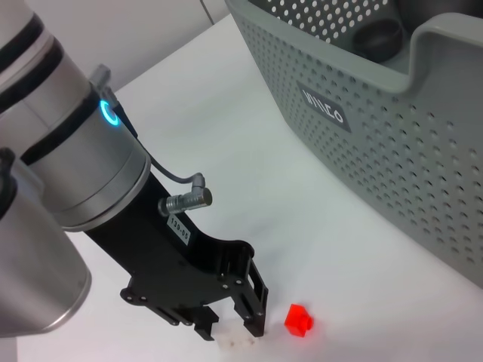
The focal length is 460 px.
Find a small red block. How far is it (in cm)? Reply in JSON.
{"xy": [298, 319], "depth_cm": 30.0}
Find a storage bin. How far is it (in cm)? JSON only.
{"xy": [392, 128], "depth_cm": 22.9}
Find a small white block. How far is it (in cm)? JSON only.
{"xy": [235, 343], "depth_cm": 32.2}
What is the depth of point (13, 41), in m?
0.17
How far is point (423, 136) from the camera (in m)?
0.21
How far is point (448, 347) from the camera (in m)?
0.26
